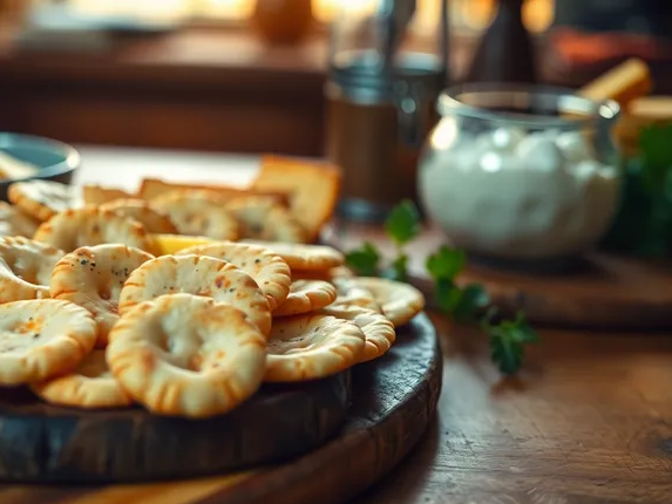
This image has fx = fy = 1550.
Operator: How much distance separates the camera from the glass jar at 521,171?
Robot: 729 mm.
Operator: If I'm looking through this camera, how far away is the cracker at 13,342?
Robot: 564 mm.
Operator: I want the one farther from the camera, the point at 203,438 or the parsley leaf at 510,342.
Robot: The parsley leaf at 510,342.
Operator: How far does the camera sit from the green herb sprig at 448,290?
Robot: 715 mm.
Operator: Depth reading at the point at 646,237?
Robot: 800 mm.
